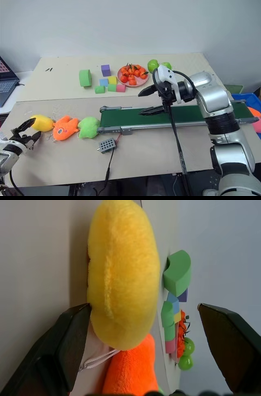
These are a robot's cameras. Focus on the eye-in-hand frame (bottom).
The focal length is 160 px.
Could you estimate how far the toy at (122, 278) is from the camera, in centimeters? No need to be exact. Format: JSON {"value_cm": 9}
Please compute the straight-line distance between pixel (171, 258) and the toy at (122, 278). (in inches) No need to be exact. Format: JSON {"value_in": 13}
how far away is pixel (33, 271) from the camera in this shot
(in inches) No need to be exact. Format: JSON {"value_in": 3}
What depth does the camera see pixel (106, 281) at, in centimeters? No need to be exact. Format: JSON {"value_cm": 9}
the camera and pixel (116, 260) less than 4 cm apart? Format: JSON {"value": false}
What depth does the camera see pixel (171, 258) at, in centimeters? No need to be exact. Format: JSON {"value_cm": 39}
